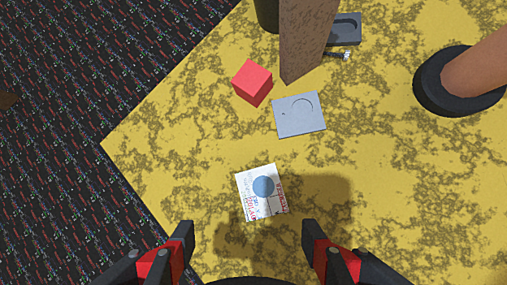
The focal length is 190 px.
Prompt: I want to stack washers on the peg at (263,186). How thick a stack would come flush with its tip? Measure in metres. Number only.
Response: 0.008

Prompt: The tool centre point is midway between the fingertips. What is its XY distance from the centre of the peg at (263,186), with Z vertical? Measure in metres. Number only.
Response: 0.029

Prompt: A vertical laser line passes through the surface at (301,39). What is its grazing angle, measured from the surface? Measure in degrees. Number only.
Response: 0

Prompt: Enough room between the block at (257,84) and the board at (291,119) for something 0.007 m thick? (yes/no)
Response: Yes

